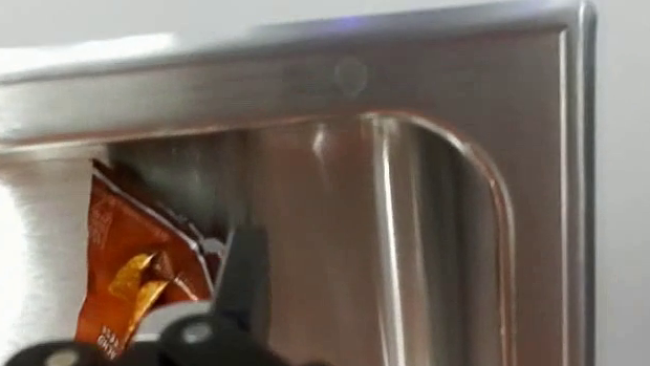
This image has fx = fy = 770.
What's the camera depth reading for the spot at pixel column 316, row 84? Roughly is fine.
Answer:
Approximately 26 centimeters.
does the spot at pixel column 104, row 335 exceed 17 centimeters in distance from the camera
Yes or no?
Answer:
yes
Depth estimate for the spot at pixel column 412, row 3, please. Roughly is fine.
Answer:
That's 27 centimeters.
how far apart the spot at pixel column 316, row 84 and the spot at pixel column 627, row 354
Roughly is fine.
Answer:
It's about 16 centimeters.
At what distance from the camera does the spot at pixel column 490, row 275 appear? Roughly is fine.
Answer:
Looks like 29 centimeters.
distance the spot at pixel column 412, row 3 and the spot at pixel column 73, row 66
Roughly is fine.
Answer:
~12 centimeters
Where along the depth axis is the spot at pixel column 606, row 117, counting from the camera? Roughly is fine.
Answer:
Roughly 28 centimeters from the viewpoint.
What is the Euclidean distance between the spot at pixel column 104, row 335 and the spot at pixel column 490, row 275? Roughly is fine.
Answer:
Just about 17 centimeters.
